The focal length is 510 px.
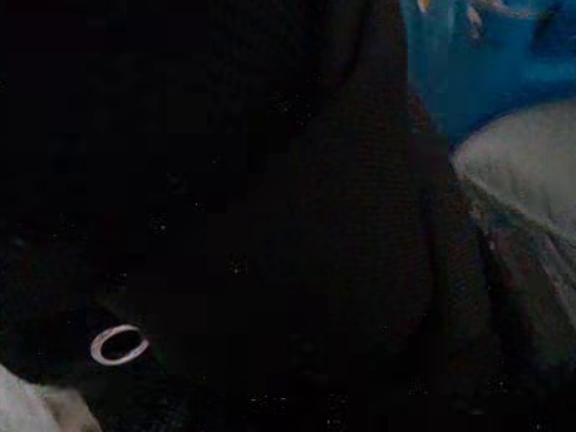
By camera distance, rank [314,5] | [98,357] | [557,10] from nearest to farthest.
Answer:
[314,5] < [98,357] < [557,10]

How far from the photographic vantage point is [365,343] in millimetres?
61

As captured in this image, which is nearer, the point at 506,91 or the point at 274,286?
the point at 274,286

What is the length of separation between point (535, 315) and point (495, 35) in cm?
41.3

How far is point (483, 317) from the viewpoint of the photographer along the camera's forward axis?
6.5 cm

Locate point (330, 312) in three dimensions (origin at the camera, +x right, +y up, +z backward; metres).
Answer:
(0.005, -0.011, -0.058)

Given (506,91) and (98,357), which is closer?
(98,357)

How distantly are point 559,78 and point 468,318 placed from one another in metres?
0.434

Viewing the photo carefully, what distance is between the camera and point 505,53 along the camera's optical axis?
41.2 cm

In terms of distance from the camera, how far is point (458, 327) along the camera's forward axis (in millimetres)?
63

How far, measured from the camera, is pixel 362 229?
0.056 meters

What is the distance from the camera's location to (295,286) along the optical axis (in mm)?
56

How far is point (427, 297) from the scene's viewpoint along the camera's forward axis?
62 millimetres

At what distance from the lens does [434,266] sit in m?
0.063

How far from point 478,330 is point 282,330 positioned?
25 mm

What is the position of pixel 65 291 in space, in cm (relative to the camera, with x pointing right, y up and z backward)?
(-2.6, -0.9, -6.3)

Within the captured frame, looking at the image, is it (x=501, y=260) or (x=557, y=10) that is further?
(x=557, y=10)

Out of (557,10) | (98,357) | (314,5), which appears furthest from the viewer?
(557,10)

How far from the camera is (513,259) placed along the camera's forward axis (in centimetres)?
6.9

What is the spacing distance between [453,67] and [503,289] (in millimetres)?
468

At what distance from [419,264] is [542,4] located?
405 millimetres

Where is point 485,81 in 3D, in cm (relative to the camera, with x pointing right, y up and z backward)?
(17.8, 12.2, -44.1)
